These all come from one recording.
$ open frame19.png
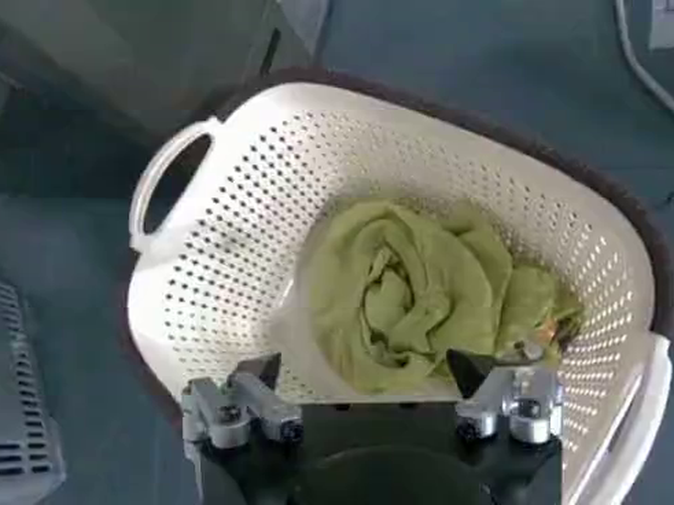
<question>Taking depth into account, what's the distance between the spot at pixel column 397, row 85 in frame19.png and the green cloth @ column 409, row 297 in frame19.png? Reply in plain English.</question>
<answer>~350 millimetres</answer>
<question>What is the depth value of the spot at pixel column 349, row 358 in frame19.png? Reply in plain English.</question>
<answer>The spot at pixel column 349, row 358 in frame19.png sits about 547 millimetres away.</answer>
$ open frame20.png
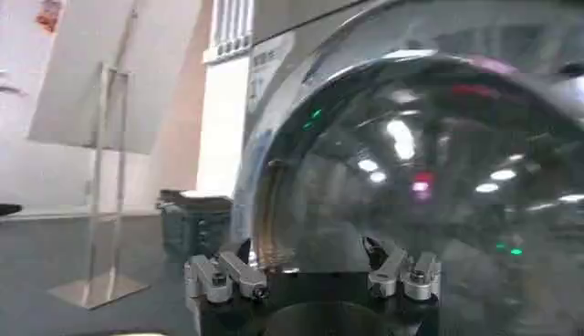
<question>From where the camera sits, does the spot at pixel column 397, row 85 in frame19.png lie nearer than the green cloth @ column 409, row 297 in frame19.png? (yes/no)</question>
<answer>no</answer>
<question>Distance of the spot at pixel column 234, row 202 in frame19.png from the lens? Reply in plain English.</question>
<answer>It's about 530 millimetres away.</answer>
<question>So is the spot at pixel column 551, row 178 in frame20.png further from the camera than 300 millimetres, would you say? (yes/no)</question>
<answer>no</answer>
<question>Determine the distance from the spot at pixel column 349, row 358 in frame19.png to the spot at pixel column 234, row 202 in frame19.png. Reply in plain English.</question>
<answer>About 231 millimetres apart.</answer>
